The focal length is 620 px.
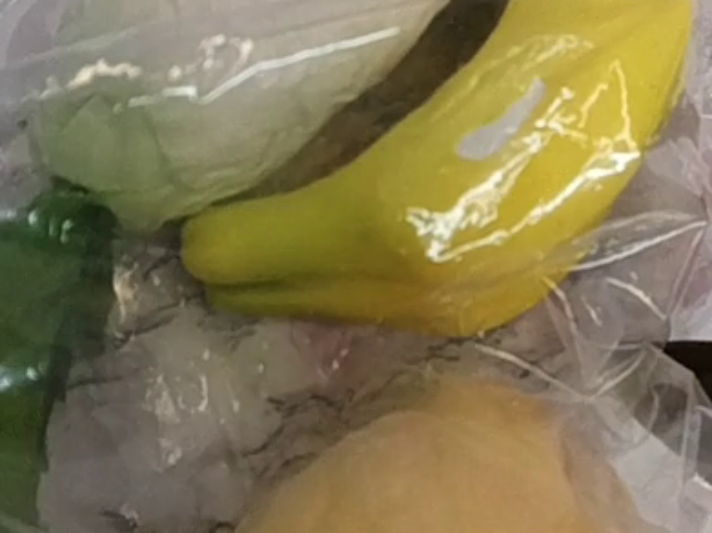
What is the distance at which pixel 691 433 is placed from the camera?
0.355ft

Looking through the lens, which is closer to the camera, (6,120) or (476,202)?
(476,202)

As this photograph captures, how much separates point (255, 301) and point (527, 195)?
0.158 feet

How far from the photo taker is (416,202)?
0.081 m

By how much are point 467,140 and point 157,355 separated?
69mm

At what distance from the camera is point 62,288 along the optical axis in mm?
106

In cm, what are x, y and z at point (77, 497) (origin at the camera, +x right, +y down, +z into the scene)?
(-5.3, 4.2, 10.1)

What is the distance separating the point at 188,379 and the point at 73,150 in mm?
48

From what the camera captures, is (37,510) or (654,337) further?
(654,337)

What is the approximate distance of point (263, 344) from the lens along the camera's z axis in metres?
0.119

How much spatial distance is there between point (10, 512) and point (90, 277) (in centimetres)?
4.6

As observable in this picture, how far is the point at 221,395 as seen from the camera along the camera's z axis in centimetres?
11.5

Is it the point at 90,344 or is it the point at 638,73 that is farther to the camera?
the point at 90,344

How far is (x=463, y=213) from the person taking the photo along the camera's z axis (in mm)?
82

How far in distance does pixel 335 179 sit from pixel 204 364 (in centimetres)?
4.9

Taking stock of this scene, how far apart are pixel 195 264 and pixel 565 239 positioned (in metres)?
0.060

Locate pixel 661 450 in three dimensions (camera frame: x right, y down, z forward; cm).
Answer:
(6.1, 3.7, 11.0)

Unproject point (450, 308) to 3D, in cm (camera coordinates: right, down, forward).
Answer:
(1.4, 0.6, 9.3)

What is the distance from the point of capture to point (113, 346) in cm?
10.8

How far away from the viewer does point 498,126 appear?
82mm

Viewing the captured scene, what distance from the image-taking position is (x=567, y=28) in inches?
3.35

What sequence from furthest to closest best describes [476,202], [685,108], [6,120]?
[685,108], [6,120], [476,202]

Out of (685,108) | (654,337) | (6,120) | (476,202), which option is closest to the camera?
(476,202)
